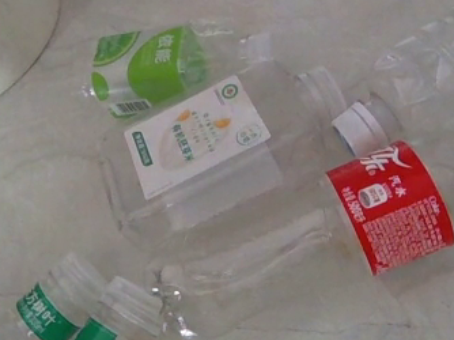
In this shot, the vertical image direction of the white-label bottle at column 195, row 139 with respect to the red-label bottle at column 388, row 208 is up.
If the green-label bottle at column 150, row 61 were picked up and set down at the red-label bottle at column 388, row 208, it would have traveled across the image to the right.
Measured against the white-label bottle at column 195, row 139, the red-label bottle at column 388, row 208 falls to the right in the image.
toward the green-label bottle at column 150, row 61, the camera-relative depth direction for the red-label bottle at column 388, row 208: farther
In image terms, the vertical direction the white-label bottle at column 195, row 139 must move to reach the green-label bottle at column 150, row 61 is up.
